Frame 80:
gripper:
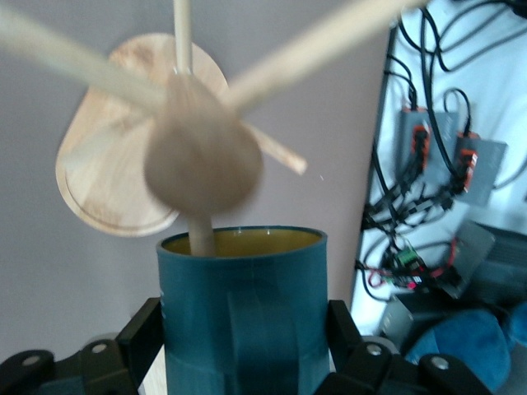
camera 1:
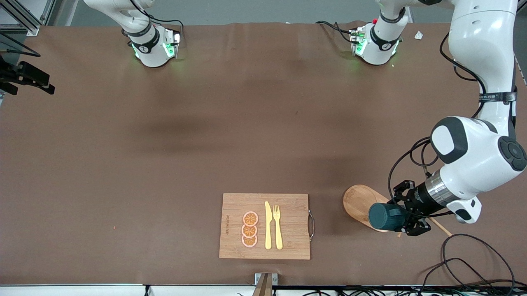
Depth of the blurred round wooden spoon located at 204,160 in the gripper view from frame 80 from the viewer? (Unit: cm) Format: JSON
{"value_cm": 6.2}
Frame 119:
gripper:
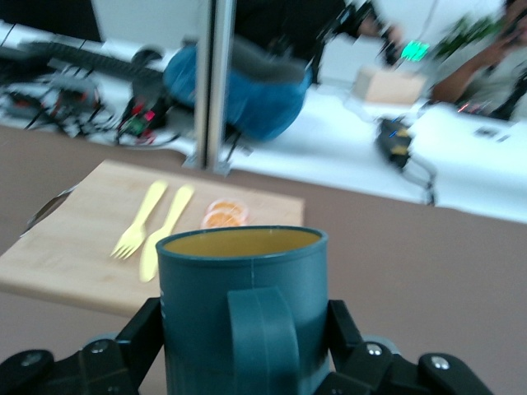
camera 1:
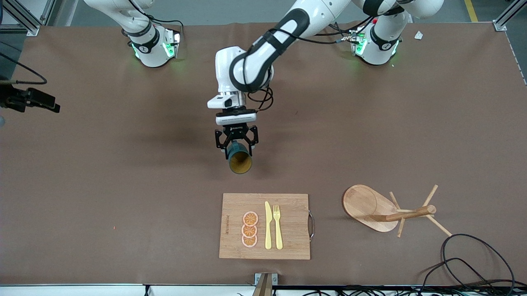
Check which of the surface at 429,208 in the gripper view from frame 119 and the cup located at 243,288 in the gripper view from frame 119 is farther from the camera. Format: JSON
{"value": "surface at 429,208 in the gripper view from frame 119"}
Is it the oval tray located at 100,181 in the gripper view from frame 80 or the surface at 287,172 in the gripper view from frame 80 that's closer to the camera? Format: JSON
{"value": "oval tray located at 100,181 in the gripper view from frame 80"}
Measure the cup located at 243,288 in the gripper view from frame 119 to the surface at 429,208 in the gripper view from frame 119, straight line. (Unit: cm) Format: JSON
{"value_cm": 56.2}
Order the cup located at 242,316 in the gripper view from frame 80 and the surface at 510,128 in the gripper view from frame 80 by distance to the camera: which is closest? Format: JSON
{"value": "cup located at 242,316 in the gripper view from frame 80"}
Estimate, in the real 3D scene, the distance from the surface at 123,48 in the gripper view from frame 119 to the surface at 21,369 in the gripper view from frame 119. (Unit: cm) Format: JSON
{"value_cm": 126.0}
